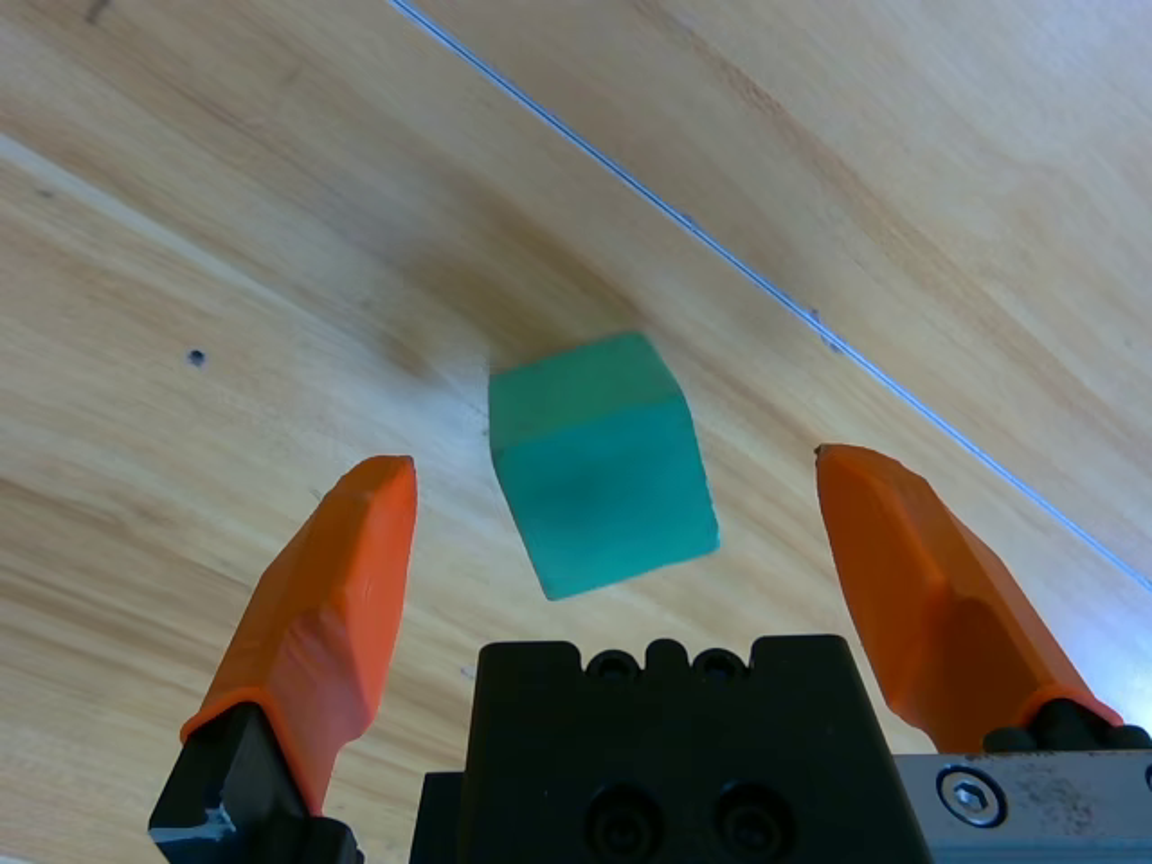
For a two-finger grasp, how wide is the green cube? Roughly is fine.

Approximately 4 centimetres.

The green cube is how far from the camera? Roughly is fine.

It's 14 centimetres away.

